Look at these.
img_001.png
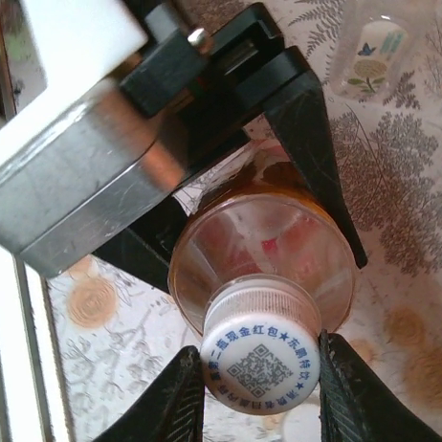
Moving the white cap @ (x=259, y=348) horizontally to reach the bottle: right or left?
Right
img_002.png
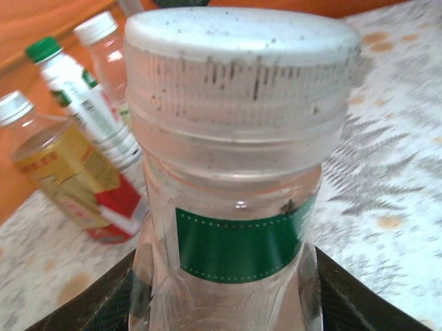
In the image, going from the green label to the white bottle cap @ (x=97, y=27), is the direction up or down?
Up
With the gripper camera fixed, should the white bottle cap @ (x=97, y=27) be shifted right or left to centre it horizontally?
Right
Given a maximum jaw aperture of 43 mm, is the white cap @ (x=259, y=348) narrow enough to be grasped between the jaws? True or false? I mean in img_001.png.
True
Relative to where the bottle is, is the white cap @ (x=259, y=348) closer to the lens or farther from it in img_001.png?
Closer
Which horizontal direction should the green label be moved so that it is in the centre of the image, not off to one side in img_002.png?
Right
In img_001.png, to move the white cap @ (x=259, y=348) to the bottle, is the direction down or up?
Up
